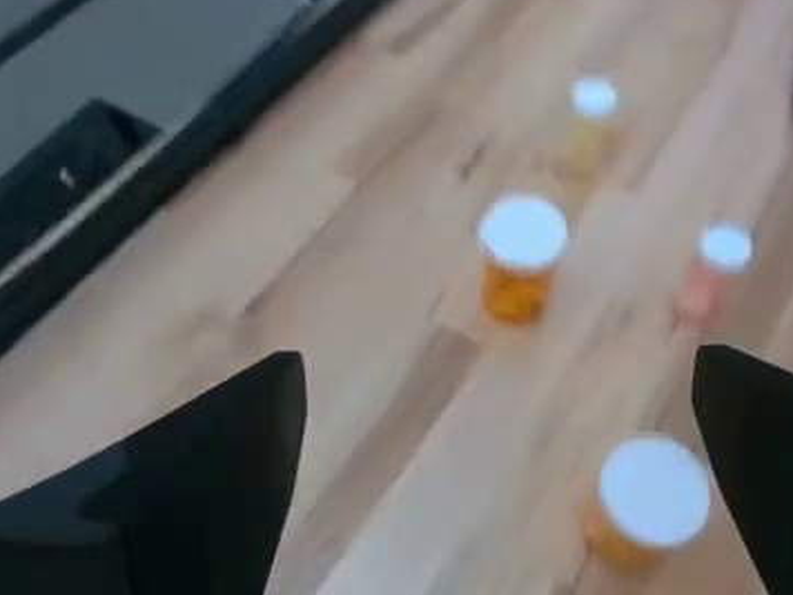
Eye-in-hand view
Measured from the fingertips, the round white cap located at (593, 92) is 35.7 cm away.
